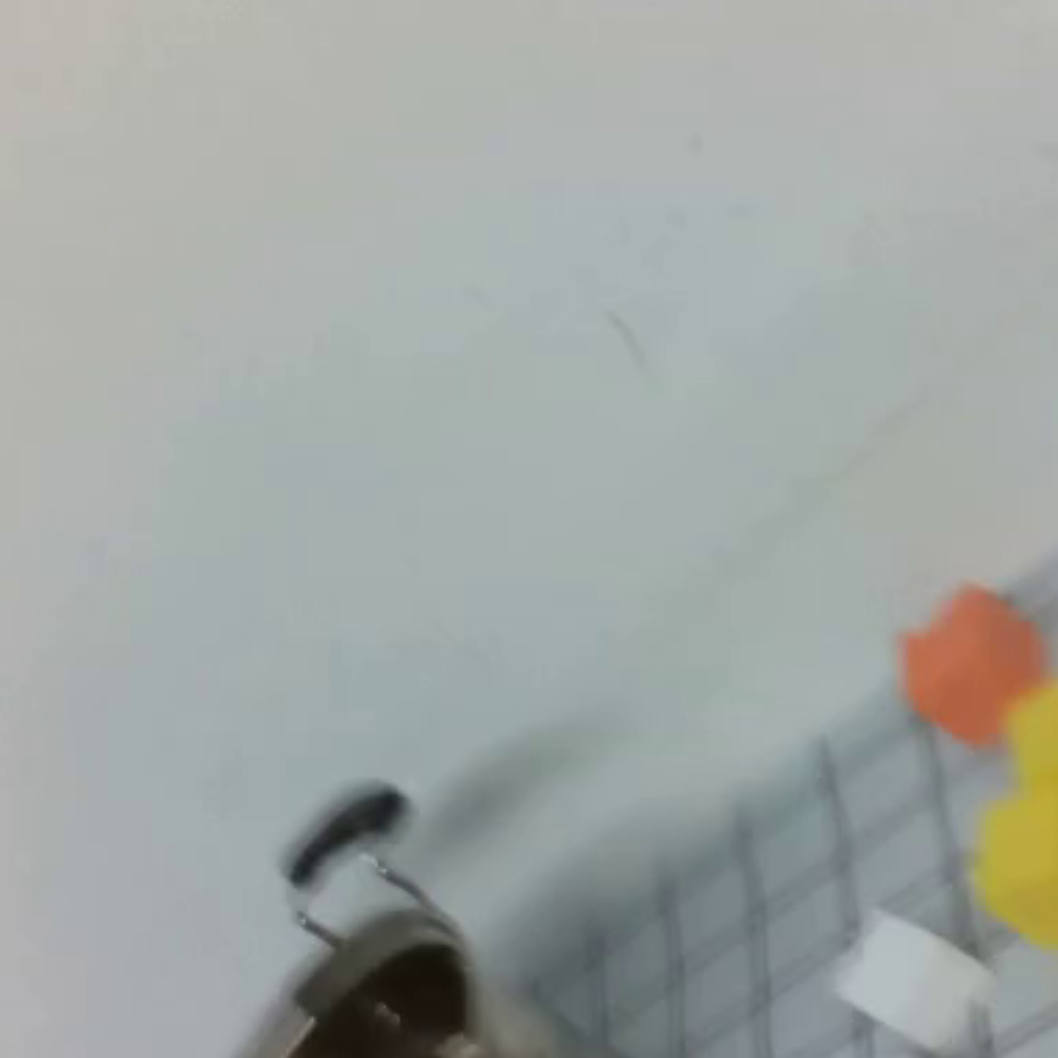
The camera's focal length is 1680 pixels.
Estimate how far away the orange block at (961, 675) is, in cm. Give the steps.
Physical size ~ 4.9 cm
Edges: (925, 717), (1015, 615)
Size in pixels = sqrt((1015 - 925)**2 + (717 - 615)**2) = 136 px
Distance from the camera = focal length * physical size / size in pixels = 1680 * 4.9 / 136 = 60.5 cm
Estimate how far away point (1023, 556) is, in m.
0.649
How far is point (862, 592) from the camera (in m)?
0.663
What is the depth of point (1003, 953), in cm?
55.4
